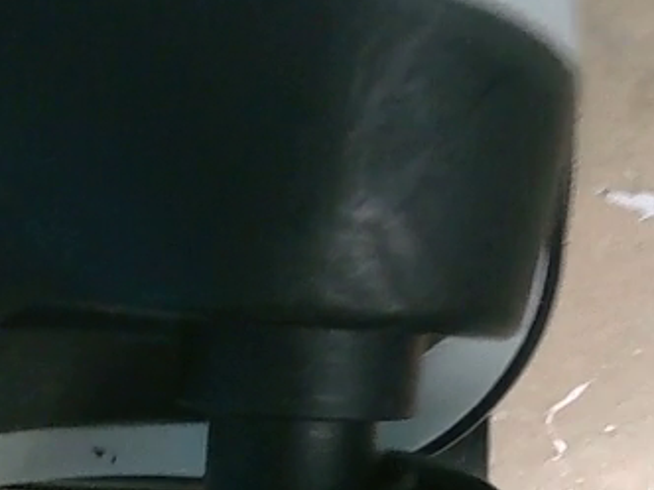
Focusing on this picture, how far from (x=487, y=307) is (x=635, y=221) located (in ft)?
0.73

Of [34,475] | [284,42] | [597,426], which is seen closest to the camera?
[284,42]

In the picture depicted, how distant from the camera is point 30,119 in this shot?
0.07 metres

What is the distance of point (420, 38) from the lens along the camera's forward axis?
62 mm

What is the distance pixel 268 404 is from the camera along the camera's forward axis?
0.07 meters

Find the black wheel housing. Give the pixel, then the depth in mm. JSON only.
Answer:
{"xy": [178, 176], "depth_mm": 64}

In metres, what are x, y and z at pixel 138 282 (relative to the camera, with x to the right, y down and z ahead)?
(-0.015, 0.003, 0.065)

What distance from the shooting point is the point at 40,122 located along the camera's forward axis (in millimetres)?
66

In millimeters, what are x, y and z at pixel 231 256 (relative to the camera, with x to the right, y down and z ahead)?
(-8, 1, 64)

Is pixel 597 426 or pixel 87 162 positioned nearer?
pixel 87 162

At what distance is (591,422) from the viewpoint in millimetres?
268

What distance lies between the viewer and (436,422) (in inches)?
5.20

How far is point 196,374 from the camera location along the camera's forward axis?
7.8cm

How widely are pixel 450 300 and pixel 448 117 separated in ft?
0.05

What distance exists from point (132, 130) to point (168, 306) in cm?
1.4

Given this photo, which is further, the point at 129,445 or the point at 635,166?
the point at 635,166

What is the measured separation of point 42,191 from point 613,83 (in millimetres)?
252

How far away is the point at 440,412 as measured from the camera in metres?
0.13
